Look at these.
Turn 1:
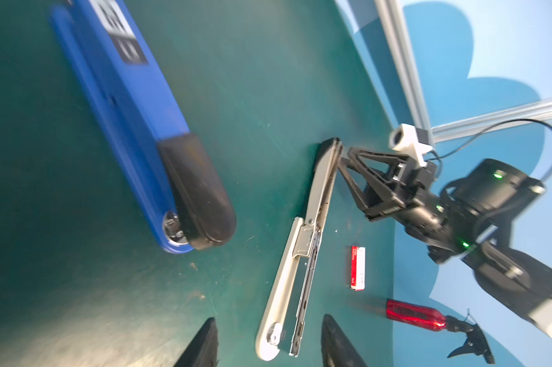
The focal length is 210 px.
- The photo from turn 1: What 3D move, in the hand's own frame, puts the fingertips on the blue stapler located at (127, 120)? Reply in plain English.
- 7.9 cm left, 7.3 cm up and 6.9 cm forward in the gripper frame.
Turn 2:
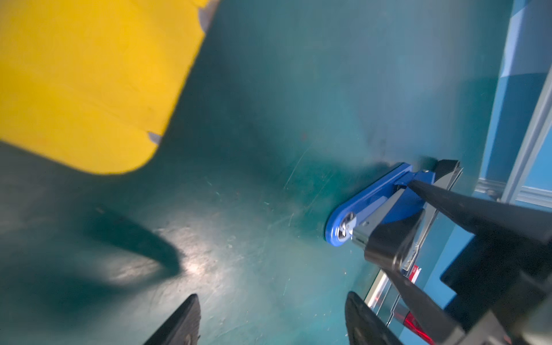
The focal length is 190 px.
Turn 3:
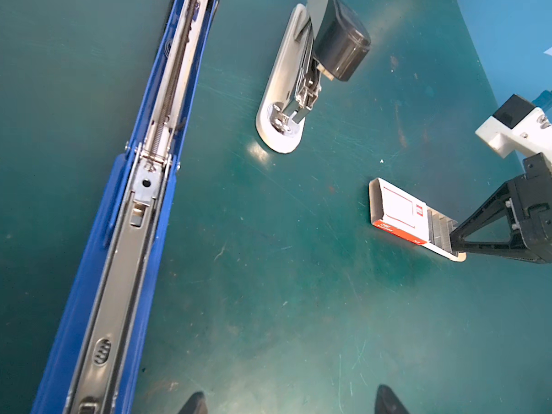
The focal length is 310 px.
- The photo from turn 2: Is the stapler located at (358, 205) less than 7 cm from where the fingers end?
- no
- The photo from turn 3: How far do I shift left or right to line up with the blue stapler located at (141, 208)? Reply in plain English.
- Just about 6.5 cm left.
